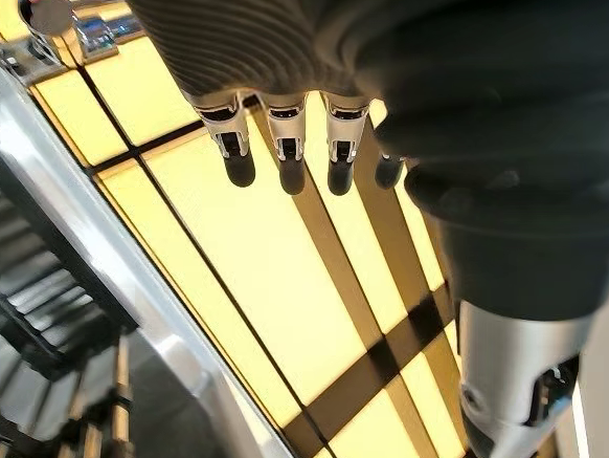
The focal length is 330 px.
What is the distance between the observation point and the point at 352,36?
0.060 meters

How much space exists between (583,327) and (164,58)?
0.366 ft

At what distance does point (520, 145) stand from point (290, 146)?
0.392 feet

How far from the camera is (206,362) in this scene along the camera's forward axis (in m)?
0.489

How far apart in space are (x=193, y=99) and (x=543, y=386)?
0.389ft

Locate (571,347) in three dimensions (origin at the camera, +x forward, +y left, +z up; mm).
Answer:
(64, -54, -24)

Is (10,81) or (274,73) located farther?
(10,81)

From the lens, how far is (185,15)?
0.071 metres

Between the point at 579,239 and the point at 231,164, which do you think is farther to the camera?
the point at 231,164

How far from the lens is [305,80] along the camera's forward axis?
8.3cm

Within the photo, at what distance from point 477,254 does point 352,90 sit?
5.1 centimetres

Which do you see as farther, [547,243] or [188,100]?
[188,100]

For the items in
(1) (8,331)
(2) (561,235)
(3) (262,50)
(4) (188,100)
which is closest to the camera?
(2) (561,235)

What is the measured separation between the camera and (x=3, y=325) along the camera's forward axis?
0.325 metres

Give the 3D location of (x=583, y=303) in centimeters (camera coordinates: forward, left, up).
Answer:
(5.9, -5.1, -1.4)

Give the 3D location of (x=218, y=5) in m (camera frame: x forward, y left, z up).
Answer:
(0.067, 0.017, 0.043)

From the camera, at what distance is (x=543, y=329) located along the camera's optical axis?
6.2 cm

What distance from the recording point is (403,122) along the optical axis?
0.063 metres

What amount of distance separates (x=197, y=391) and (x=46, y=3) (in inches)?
19.21

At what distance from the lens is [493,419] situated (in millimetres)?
77

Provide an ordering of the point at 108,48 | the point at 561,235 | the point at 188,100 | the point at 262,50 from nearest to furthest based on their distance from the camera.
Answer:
the point at 561,235 → the point at 262,50 → the point at 188,100 → the point at 108,48

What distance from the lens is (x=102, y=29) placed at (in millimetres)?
440

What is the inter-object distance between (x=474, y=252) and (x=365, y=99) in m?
0.089
